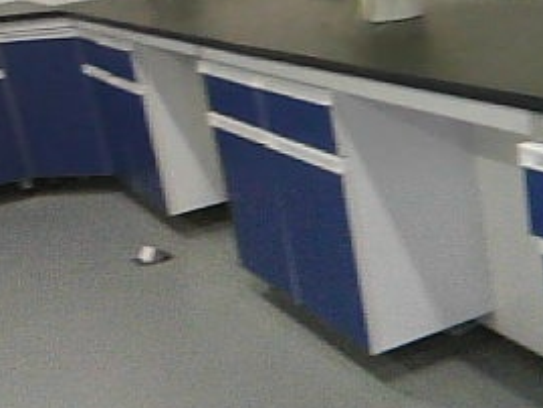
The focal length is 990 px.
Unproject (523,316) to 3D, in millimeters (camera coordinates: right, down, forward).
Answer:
(573, 255, 2218)

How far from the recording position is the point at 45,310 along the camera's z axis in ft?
9.77

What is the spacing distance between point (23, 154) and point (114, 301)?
151.2 centimetres

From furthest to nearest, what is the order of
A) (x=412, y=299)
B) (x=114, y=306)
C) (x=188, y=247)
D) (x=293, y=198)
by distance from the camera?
(x=188, y=247)
(x=114, y=306)
(x=293, y=198)
(x=412, y=299)

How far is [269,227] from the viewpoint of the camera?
8.408 feet

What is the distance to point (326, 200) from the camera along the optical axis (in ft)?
7.16

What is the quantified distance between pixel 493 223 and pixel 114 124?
76.74 inches

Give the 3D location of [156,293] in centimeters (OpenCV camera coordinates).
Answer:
(-33.5, 26.4, 296.3)

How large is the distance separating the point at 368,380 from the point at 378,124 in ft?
1.92

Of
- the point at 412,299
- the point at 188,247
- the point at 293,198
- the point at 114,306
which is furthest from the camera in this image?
the point at 188,247

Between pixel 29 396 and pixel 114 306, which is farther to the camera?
pixel 114 306

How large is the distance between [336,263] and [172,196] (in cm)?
130.6

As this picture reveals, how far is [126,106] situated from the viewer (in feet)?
11.68

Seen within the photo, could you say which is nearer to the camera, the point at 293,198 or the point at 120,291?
the point at 293,198

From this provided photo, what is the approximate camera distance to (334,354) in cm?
237.6

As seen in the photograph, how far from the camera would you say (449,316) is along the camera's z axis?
7.436 feet

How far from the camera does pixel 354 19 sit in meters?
2.42

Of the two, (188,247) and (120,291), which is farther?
(188,247)

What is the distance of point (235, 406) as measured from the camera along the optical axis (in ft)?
7.23

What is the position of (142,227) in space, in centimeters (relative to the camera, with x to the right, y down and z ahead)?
(-45.8, 8.4, 363.1)

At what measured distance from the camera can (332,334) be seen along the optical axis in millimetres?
2494

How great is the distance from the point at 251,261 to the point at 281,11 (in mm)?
707

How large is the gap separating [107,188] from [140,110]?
0.90m
